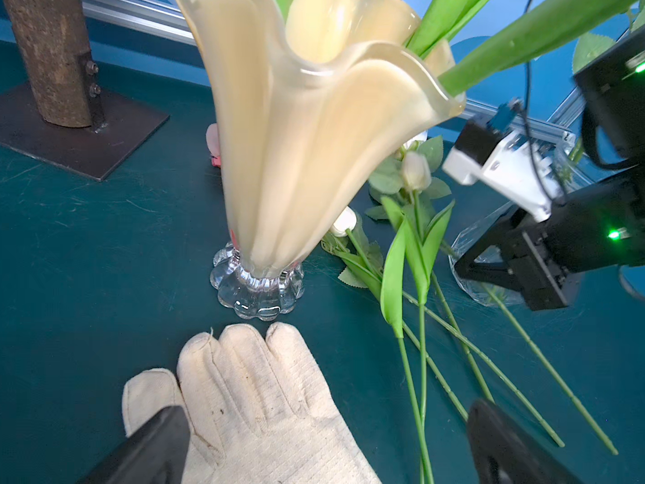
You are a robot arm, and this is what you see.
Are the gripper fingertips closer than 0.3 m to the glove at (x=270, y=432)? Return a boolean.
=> True
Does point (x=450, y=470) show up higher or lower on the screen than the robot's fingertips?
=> Lower
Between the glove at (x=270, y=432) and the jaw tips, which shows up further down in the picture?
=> The glove at (x=270, y=432)
